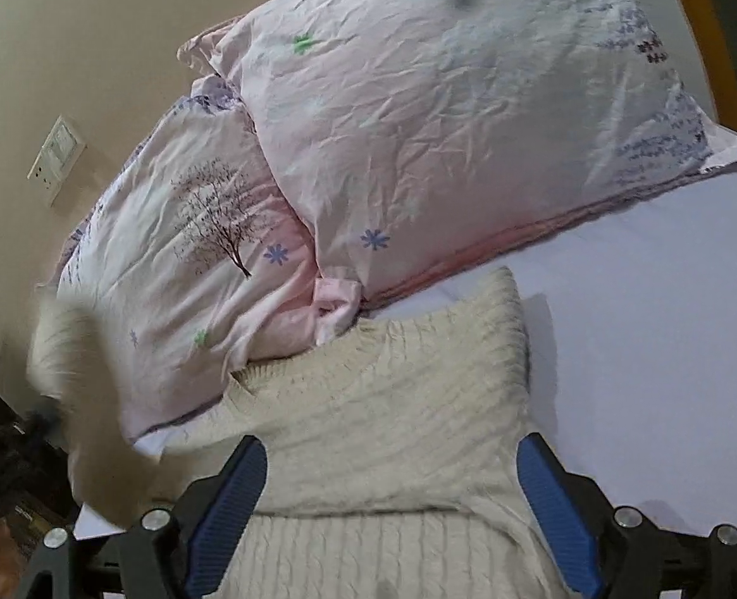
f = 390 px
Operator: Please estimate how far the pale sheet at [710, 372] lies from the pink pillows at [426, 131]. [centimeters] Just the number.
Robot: 26
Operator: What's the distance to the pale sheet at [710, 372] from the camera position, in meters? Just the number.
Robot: 0.14
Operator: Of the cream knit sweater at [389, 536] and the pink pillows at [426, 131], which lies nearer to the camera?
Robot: cream knit sweater
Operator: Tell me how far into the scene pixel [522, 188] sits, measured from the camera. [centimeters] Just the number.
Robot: 30
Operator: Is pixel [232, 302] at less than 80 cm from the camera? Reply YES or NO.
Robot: YES
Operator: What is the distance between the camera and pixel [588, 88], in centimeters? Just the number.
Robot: 24
